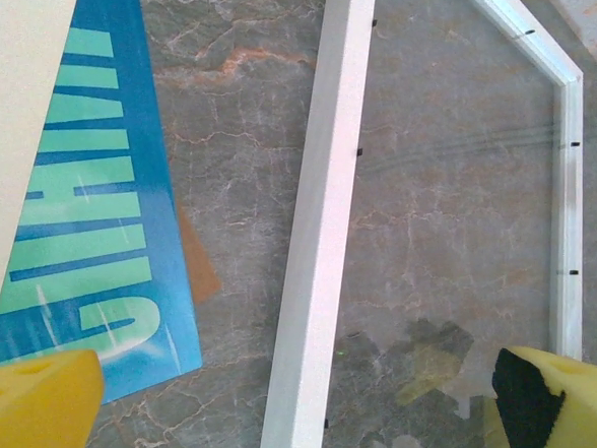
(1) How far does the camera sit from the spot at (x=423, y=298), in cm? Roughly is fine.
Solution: Estimated at 29 centimeters.
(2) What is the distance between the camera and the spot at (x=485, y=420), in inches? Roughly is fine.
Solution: Looks like 13 inches.
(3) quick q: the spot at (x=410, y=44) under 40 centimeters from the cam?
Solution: yes
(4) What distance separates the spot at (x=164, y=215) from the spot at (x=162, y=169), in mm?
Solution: My estimate is 21 millimeters.
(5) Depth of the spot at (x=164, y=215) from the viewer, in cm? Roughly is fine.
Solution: 17 centimeters.
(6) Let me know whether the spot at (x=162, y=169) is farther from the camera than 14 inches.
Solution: no
